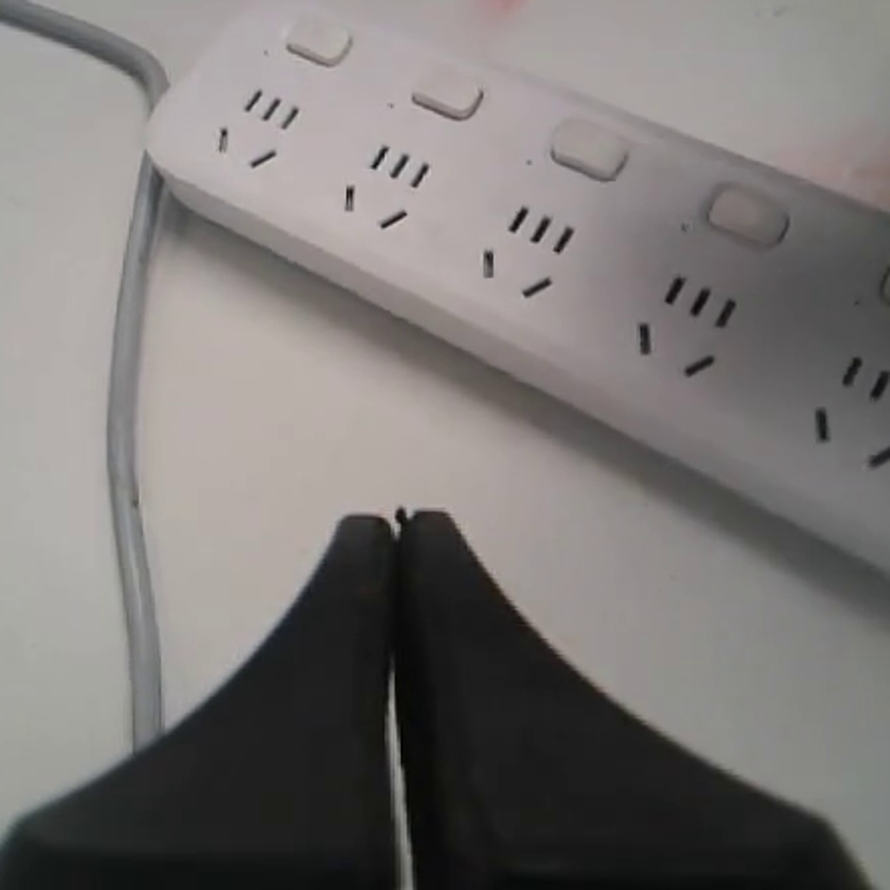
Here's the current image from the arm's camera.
Query: to reach the power strip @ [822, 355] do the jaws go right?
Result: yes
